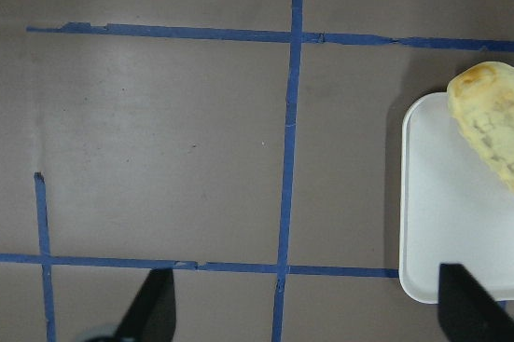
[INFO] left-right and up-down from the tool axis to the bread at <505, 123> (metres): right: 0.18 / up: 0.03
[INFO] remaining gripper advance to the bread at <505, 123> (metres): 0.21
